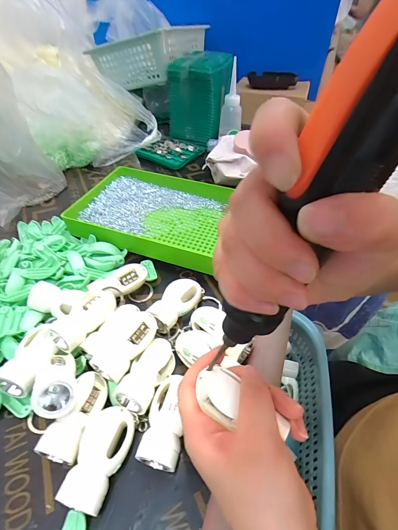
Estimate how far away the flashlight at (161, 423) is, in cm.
23.2
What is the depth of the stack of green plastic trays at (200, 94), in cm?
59.2
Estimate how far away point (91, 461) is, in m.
0.202
